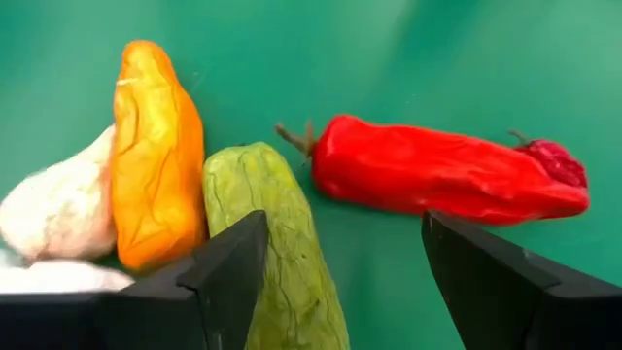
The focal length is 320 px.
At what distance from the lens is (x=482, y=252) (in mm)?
74

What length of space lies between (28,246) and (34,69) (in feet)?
0.385

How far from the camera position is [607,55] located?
0.715ft

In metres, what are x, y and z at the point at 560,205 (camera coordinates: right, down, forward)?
(0.112, 0.013, 0.140)

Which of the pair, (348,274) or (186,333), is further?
(348,274)

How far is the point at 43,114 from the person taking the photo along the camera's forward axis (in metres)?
0.160

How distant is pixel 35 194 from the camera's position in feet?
0.378

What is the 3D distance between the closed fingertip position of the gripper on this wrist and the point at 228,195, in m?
0.044

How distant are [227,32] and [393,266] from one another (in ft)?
0.540

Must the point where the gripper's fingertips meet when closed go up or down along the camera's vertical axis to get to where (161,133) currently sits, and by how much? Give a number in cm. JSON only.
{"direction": "up", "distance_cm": 3.6}

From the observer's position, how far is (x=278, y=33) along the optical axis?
19.7 cm

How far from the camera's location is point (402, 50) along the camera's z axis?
0.663 feet

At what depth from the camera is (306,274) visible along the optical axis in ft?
0.352

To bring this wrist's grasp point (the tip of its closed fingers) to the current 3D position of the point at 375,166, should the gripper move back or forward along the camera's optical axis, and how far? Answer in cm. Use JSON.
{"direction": "forward", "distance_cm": 2.9}

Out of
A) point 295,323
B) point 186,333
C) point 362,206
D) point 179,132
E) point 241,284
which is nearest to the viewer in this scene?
point 186,333

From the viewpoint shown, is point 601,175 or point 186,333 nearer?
point 186,333

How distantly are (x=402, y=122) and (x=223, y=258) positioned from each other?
139 millimetres

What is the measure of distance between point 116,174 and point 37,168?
63 millimetres

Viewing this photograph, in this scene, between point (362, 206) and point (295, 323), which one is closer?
point (295, 323)

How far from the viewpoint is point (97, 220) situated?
0.375 feet

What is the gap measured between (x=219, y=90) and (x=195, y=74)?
0.059ft

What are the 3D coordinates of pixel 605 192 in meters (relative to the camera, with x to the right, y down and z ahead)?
(0.162, 0.009, 0.172)

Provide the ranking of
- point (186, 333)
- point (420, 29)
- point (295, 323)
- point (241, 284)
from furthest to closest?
point (420, 29)
point (295, 323)
point (241, 284)
point (186, 333)

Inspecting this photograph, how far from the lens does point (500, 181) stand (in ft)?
0.456

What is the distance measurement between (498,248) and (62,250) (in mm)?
134

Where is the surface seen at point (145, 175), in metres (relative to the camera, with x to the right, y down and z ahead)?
(-0.062, 0.000, 0.119)

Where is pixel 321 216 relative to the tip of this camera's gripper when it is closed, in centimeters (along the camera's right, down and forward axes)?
(-0.5, 0.1, 4.5)
